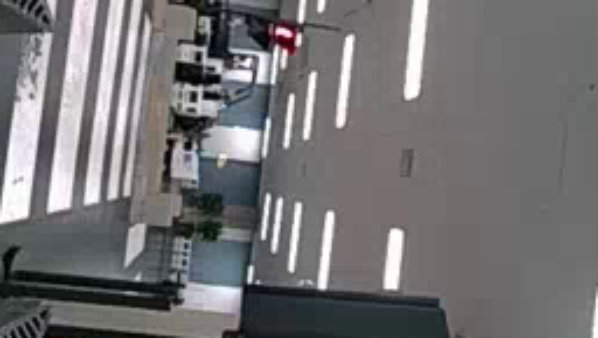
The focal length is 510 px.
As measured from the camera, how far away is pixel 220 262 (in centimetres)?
1324.1

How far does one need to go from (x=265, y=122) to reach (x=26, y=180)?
10338 mm

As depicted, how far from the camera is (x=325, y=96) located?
26.070ft

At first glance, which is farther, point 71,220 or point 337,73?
point 337,73

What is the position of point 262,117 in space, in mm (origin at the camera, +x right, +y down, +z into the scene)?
(-944, -1307, 12834)

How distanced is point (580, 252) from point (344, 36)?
5335mm

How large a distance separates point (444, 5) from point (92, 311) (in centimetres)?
342.8

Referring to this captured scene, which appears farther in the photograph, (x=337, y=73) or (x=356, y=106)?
(x=337, y=73)

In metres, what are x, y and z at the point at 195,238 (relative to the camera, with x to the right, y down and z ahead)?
(-2.740, 1.842, 13.070)

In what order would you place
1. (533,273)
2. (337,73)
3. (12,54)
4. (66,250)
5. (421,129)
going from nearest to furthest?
(12,54) → (533,273) → (66,250) → (421,129) → (337,73)

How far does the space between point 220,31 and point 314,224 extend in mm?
4480

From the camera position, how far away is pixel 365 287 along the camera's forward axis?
17.142ft

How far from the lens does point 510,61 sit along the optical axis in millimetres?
3177

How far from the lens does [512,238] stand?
2946mm

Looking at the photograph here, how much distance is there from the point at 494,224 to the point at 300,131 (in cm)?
690.1

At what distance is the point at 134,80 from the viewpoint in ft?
17.676

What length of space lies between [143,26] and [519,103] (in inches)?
162.97

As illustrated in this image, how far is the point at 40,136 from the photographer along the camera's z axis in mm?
2744

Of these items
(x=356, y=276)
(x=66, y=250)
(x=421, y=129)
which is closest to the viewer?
(x=66, y=250)

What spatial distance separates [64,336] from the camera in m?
1.517

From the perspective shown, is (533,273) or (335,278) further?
(335,278)

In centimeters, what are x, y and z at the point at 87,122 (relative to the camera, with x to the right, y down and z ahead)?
(-161.5, -35.9, 369.4)

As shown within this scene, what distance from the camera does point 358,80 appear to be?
20.664ft
